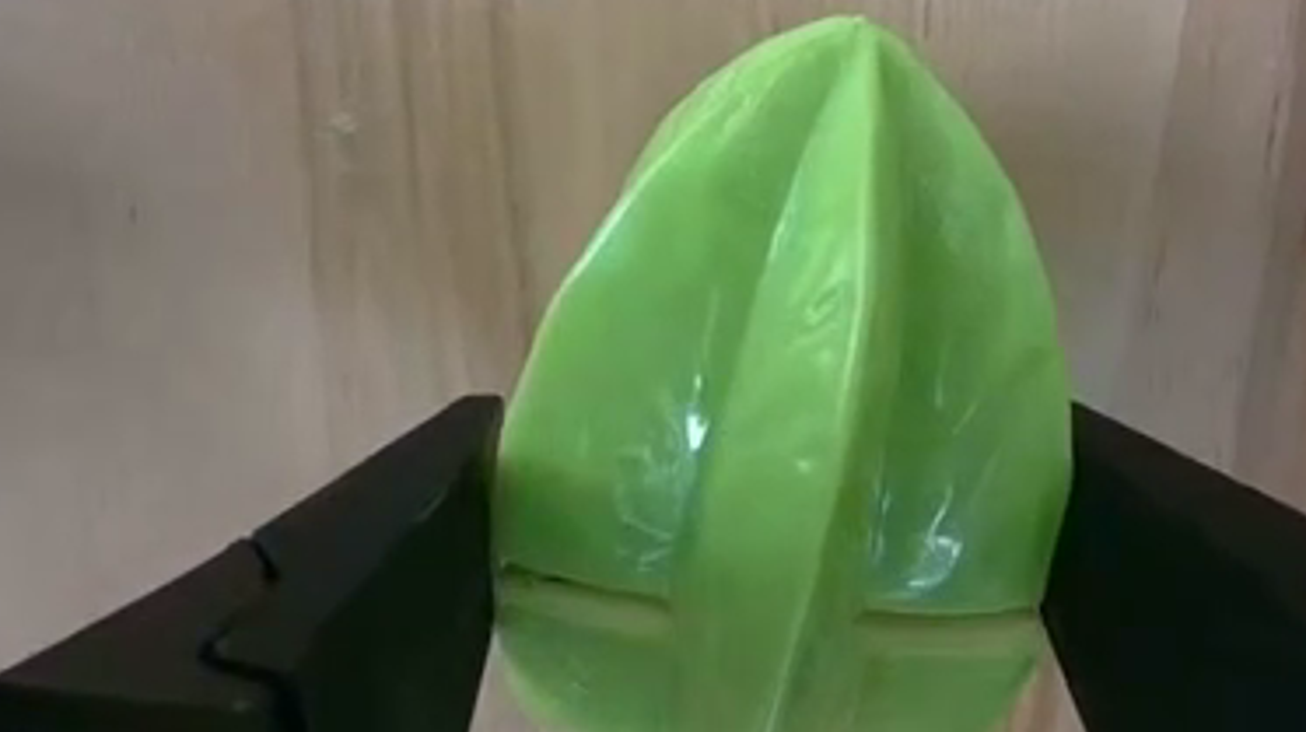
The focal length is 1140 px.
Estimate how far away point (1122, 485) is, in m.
0.09
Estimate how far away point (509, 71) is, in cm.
11.5
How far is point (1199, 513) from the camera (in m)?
0.08
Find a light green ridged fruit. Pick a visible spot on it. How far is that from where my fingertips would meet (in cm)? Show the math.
Where the fingertips would meet: pixel (785, 458), depth ~ 11.0 cm
Light green ridged fruit: pixel (779, 408), depth ~ 8.5 cm
Ahead = object depth - fingertip depth = 8.5 - 11.0 = -2.5 cm
Right of the fingertips ~ -0.3 cm
Down from the fingertips ~ -0.8 cm
Straight-line distance = sqrt(ahead**2 + right**2 + down**2) = sqrt((-2.5)**2 + (-0.3)**2 + (-0.8)**2) = 2.6 cm
